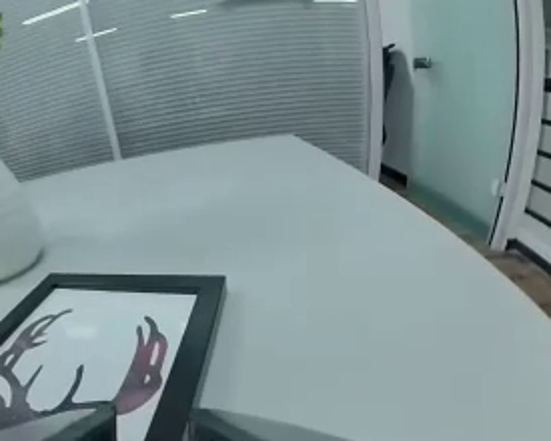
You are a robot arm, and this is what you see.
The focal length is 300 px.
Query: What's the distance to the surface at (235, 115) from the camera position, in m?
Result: ~1.244 metres.
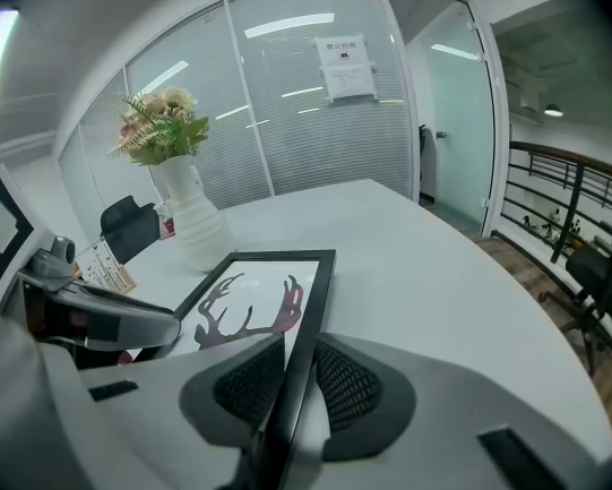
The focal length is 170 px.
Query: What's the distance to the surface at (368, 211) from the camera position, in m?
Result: ~0.386 metres.
